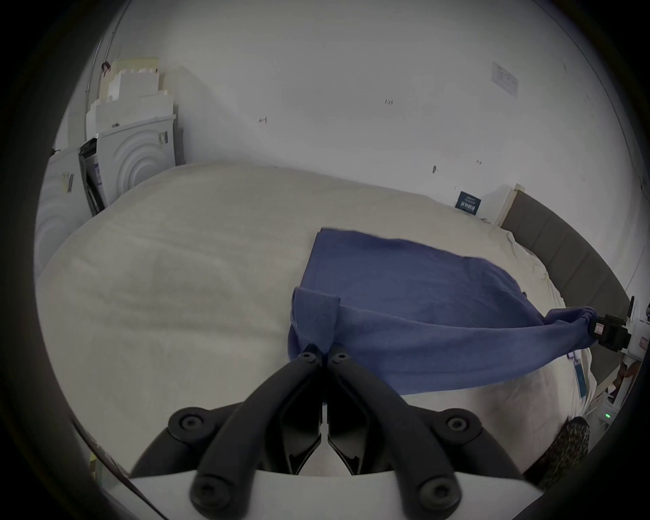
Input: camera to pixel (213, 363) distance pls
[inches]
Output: 7.3 in
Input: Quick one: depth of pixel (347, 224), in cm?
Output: 49.0 cm
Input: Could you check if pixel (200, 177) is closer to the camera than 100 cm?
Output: yes
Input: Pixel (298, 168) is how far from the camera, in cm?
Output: 98.9 cm
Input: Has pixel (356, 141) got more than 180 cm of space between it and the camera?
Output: no
